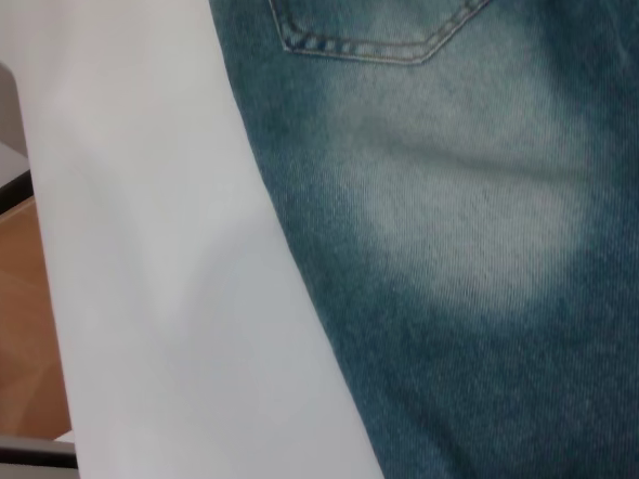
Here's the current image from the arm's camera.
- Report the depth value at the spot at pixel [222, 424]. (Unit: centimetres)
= 25.4
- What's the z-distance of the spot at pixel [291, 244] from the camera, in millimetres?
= 270
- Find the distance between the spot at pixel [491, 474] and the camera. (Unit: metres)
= 0.215
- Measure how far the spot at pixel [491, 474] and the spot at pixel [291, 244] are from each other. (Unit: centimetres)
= 11.4
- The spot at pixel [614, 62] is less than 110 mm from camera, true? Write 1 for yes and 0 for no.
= 0
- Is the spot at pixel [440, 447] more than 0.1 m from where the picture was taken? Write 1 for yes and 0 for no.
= 1
